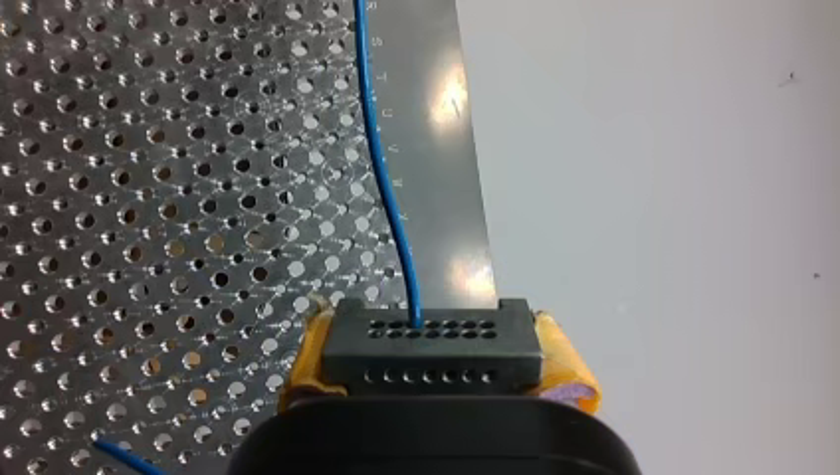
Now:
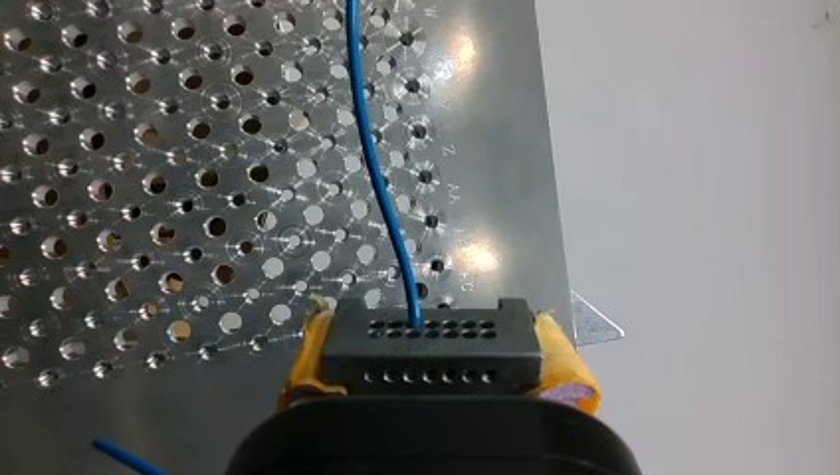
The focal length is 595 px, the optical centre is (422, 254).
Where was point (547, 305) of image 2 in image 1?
hidden
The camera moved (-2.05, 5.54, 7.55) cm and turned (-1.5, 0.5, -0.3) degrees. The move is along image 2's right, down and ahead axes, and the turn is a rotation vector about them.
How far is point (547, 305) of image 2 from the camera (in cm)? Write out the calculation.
In image 1: hidden, so can't triangulate
Estimated depth ≈ 27.8 cm
